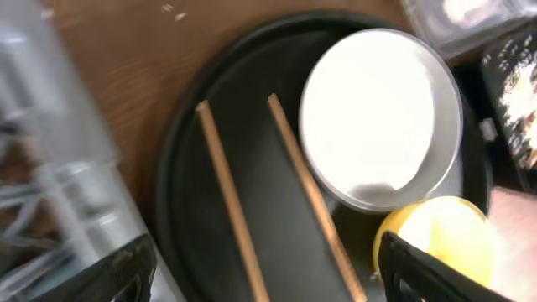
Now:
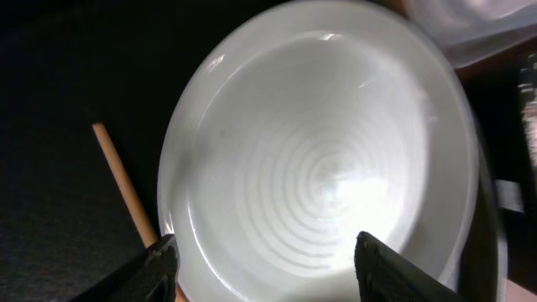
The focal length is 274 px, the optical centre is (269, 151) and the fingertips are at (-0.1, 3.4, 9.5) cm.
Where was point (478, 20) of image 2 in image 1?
[458, 29]
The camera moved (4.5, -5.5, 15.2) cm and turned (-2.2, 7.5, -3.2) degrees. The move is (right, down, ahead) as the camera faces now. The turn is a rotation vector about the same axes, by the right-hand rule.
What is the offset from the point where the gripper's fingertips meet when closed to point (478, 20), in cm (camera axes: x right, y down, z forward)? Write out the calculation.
In image 1: (458, 29)
Lens distortion: small
Corrected for the turn = (458, 29) rotated by (2.2, -7.5, 3.2) degrees = (418, 35)
Disparity in x = 418 − 478 = -60 px
Pixels from centre = 418 − 269 = 149 px
Depth = (focal length × move right − pixels from centre × move ahead) / disparity = (274 × 4.5 − 149 × 15.2) / (-60) = (1233 − 2264.8) / (-60) = -1031.8 / (-60) = 17.2 cm
Right of the camera ≈ 13.4 cm
Down from the camera ≈ -8.4 cm
From the fingertips = (right, down, depth) − fingertips = (13.4, -8.4, 17.2) − (-0.1, 3.4, 9.5) = (13.5, -11.8, 7.7) cm
Would the fingertips close on that exact spot? no
